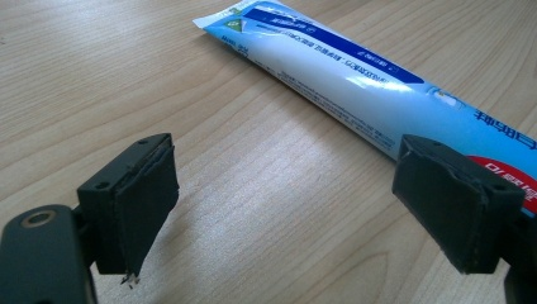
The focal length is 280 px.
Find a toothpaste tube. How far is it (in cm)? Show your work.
Location: (386, 104)
Opposite edges: (356, 132), (393, 63)
Span in pixels = √((393 - 356)² + (132 - 63)²) = 78 px
Actual span ≈ 3.6 cm
Distance from the camera = focal length · actual span / span in pixels = 280 · 3.6 / 78 = 12.9 cm
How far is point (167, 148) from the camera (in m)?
0.089
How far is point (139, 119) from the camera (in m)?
0.136
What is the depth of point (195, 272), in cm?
10.6
